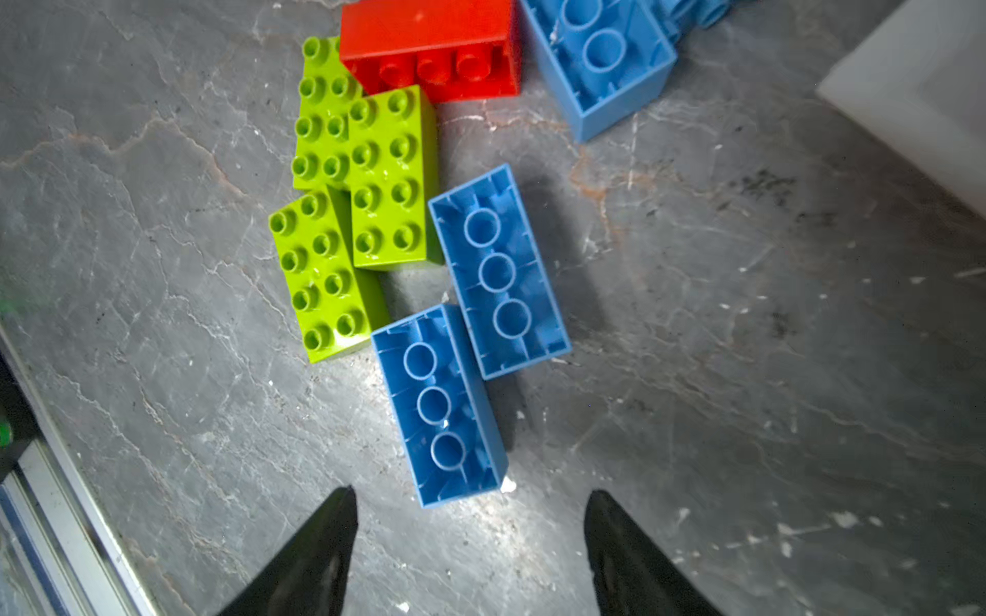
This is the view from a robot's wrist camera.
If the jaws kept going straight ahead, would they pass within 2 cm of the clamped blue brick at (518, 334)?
No
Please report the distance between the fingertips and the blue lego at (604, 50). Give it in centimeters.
14.3 cm
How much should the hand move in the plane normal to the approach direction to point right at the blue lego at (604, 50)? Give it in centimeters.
Right by 4.7 cm and up by 10.8 cm
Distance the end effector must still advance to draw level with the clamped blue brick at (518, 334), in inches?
1.6 in
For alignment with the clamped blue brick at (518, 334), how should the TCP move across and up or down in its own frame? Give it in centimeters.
Right by 1.7 cm and up by 2.6 cm
